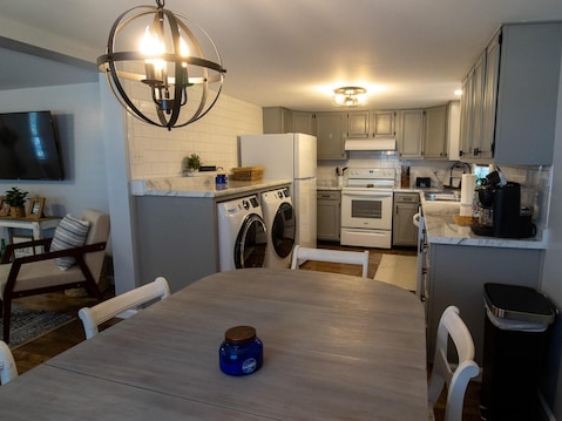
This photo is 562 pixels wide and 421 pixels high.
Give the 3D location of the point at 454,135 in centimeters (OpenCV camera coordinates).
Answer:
(236, -102, 452)

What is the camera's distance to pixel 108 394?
0.93 m

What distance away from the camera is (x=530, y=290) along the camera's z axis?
1.80m

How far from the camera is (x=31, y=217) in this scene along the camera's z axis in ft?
13.3

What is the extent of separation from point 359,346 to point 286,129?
4.76 meters

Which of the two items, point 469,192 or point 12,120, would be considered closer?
point 469,192

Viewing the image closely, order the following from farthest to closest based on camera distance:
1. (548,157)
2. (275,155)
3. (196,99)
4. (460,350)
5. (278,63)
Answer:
(275,155) → (196,99) → (278,63) → (548,157) → (460,350)

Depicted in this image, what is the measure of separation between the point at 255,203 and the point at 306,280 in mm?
1868

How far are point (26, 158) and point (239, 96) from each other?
2.50 m

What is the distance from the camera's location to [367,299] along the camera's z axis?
4.71ft

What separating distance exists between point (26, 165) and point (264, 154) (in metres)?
2.69

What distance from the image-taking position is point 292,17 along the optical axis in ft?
6.40

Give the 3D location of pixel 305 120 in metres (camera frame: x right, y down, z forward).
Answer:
(0.42, -1.46, 5.61)

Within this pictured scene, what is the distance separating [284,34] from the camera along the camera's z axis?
221 cm

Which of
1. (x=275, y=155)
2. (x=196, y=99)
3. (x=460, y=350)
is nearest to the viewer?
(x=460, y=350)

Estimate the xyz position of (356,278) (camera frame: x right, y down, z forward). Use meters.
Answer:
(0.37, 0.33, 1.68)

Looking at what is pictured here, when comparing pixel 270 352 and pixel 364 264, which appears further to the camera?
pixel 364 264

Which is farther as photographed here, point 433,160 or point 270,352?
point 433,160

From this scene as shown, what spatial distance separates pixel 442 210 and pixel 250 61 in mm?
2171

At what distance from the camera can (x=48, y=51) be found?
2406 mm

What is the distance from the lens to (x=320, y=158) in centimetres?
568

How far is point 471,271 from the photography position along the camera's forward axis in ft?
6.62

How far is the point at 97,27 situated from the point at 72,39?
1.23 feet
